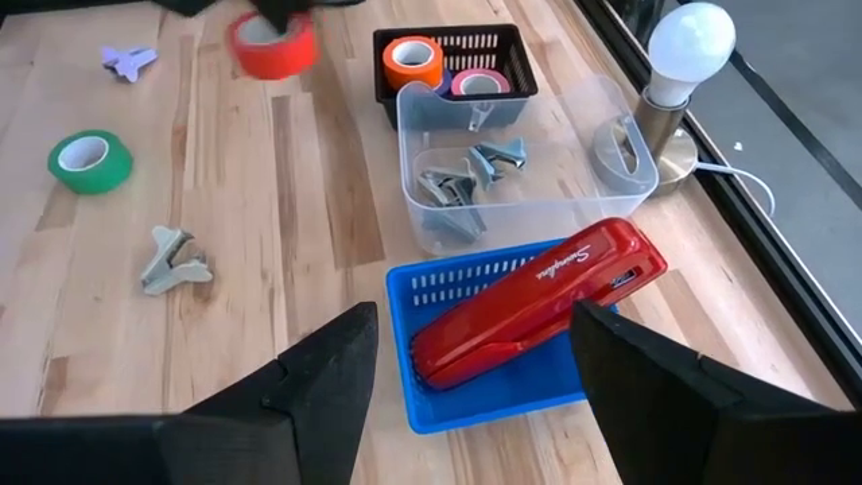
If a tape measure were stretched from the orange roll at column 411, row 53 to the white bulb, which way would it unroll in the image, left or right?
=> Right.
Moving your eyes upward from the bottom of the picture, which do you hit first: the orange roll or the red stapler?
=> The red stapler.
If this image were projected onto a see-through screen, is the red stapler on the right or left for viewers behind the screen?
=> Left.
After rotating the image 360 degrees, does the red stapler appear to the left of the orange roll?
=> No.
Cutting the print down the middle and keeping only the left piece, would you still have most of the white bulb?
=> No.
